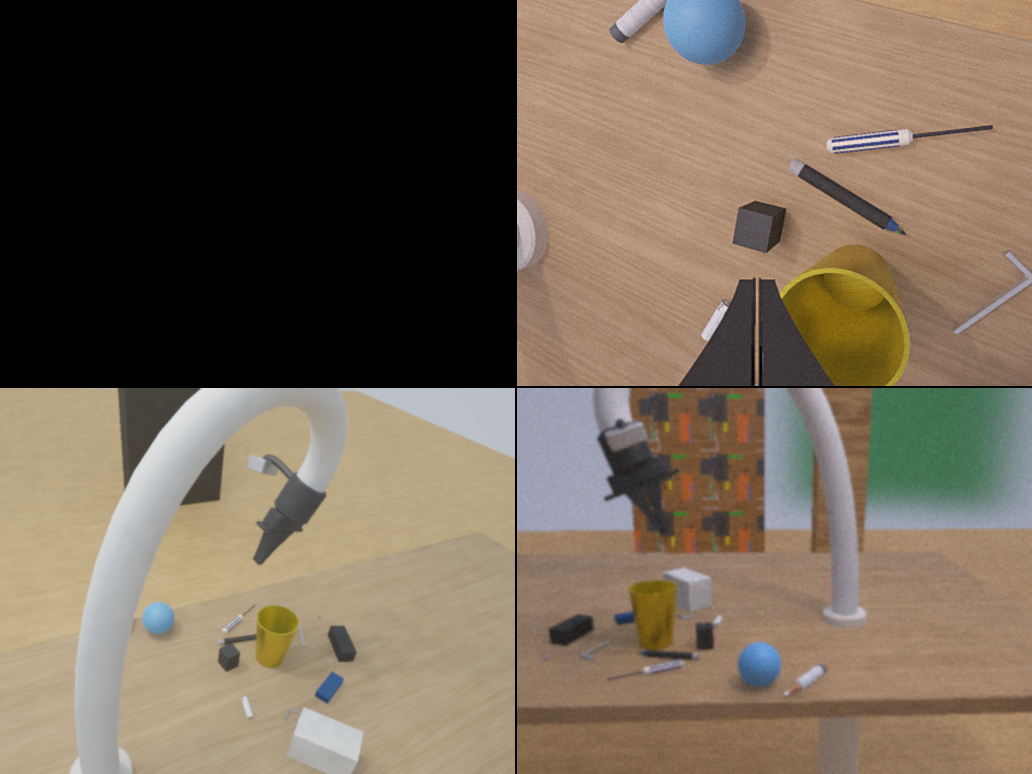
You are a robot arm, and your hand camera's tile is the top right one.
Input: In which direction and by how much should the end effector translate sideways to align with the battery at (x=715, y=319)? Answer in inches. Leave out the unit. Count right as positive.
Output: -1.6
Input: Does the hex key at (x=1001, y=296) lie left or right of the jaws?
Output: right
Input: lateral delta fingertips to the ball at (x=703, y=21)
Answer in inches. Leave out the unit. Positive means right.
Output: -1.6
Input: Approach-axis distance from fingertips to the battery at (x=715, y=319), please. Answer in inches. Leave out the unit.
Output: 7.8
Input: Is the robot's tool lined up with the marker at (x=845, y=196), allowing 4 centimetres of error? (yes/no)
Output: no
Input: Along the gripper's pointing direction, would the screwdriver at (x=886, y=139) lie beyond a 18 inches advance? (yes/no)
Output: no
